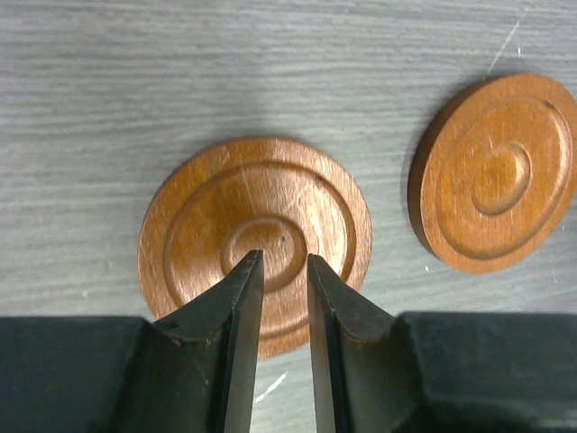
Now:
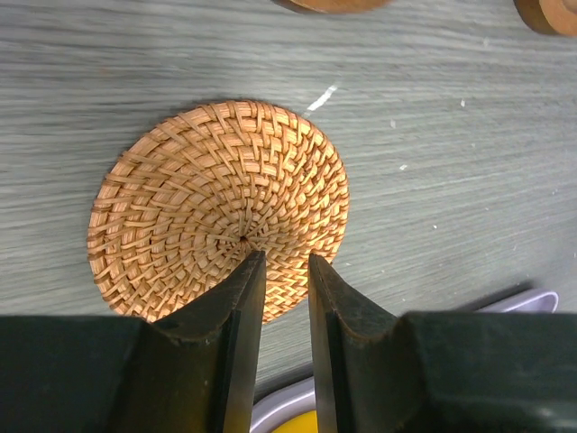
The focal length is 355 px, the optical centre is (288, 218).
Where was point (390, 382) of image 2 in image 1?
on the gripper
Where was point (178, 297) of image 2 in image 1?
out of view
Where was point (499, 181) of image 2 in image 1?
hidden
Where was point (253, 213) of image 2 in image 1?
out of view
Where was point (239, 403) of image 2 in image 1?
on the gripper
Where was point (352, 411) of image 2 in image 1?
on the gripper
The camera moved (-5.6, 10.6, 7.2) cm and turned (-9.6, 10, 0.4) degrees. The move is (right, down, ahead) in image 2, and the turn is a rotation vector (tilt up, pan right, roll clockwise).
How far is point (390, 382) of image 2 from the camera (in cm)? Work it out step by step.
Match in image 1: it moves with the camera, so can't triangulate
Depth: about 4.4 cm
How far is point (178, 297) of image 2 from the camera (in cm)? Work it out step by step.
Match in image 1: out of view, so can't triangulate
Depth: about 13.8 cm
